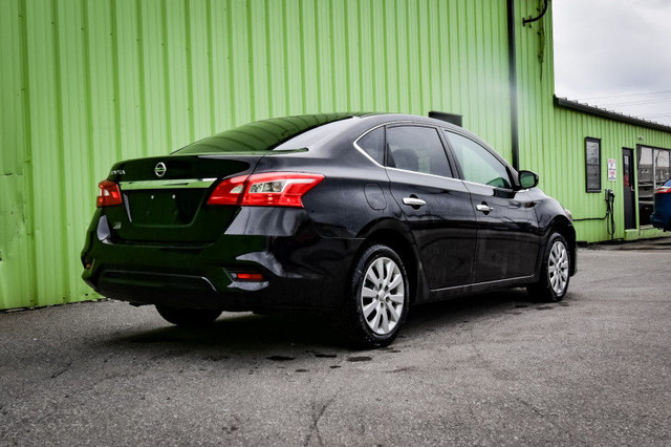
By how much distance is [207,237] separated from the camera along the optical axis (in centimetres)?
372

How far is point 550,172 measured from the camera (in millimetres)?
14375

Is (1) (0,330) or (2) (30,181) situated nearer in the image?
(1) (0,330)

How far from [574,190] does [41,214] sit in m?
12.1

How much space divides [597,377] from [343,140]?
6.51 feet

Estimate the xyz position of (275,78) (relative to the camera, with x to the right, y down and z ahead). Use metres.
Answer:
(-0.74, -1.78, 8.33)

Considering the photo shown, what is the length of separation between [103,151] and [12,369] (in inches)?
134

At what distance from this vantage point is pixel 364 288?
410 centimetres

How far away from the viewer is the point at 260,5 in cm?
817

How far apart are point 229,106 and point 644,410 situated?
19.6 feet

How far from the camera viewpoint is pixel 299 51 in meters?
8.64

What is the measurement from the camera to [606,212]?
657 inches

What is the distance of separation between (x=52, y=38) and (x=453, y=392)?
5273 mm

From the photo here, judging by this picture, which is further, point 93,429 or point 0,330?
point 0,330

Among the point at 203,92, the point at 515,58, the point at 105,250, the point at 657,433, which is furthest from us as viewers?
the point at 515,58

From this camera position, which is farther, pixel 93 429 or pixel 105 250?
pixel 105 250

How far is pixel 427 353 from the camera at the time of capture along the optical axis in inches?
163

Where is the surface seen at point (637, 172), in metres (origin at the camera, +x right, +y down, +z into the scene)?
(8.41, -1.41, 18.94)

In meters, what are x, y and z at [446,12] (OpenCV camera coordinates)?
(1.82, -3.47, 11.19)

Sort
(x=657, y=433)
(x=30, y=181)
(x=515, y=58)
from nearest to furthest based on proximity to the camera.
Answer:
(x=657, y=433) < (x=30, y=181) < (x=515, y=58)

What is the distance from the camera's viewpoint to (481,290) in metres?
5.27

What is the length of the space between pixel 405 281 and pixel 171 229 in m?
1.54

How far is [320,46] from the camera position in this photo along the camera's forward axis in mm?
8883
